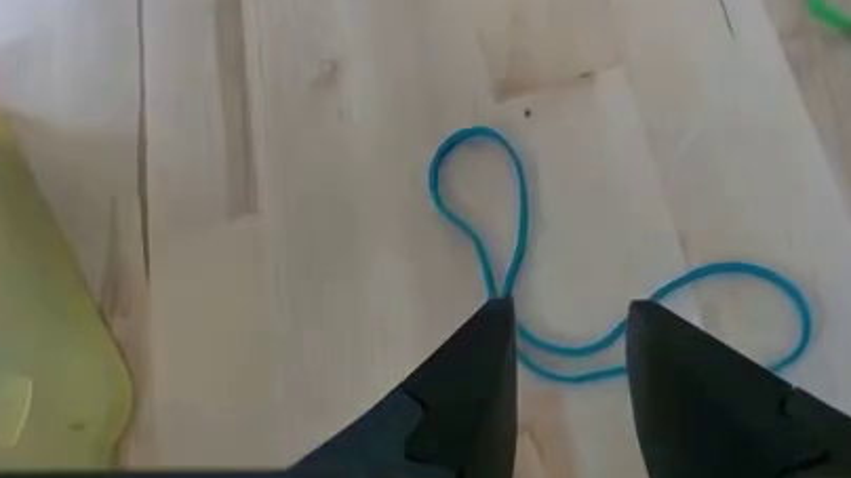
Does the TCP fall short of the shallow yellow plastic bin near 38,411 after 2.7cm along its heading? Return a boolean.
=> True
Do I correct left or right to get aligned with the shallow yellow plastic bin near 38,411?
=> left
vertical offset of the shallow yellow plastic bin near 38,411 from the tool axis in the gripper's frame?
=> Down: 5.6cm
